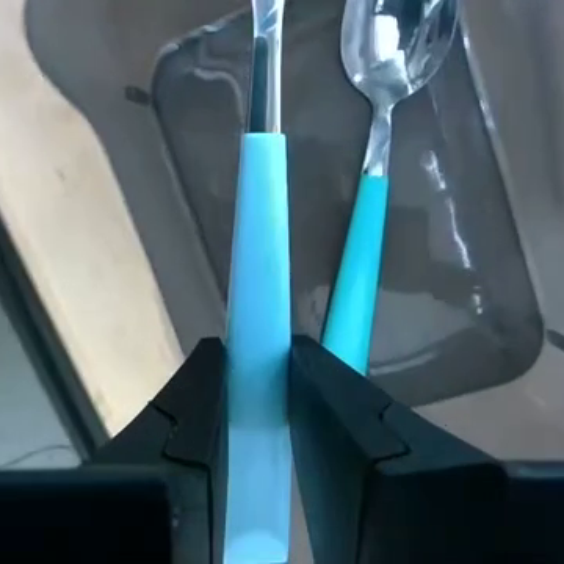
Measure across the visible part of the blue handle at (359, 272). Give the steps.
Real size ≈ 1.5 cm
Opposite edges: (339, 270), (378, 275)
Size in pixels = √((378 − 339)² + (275 − 270)²) = 39 px
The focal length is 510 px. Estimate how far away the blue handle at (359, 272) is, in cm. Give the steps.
Depth = focal length × real size / size in pixels = 510 × 1.5 / 39 = 19.6 cm
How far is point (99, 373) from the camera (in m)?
0.24
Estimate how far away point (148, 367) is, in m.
0.23
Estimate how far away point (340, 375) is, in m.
0.09
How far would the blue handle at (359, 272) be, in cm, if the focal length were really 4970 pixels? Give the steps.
Depth = focal length × real size / size in pixels = 4970 × 1.5 / 39 = 191.2 cm
